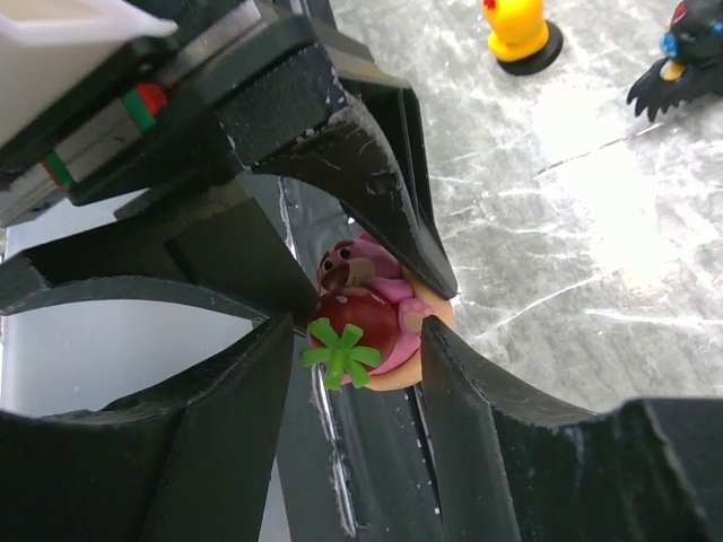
(1) farther from camera: the spot at 652,369 or the spot at 253,217?
[a] the spot at 253,217 [b] the spot at 652,369
Solution: b
(2) Which one is more in the foreground, the spot at 511,242 or the spot at 268,392?
[a] the spot at 511,242 [b] the spot at 268,392
Solution: b
(3) please estimate depth for the spot at 232,517
[a] 87 mm [b] 149 mm
Solution: a
(4) What's the distance to the spot at 289,290 from the camera position?
[a] 115 mm [b] 170 mm [c] 252 mm
Solution: b
(5) I need the actual distance from the spot at 253,217 to the spot at 511,242, not the on-screen one.
[a] 192 mm [b] 122 mm
Solution: a
(6) Find the distance between the spot at 652,369 and the spot at 232,517.
[a] 541 mm [b] 248 mm [c] 113 mm [d] 1181 mm
Solution: b
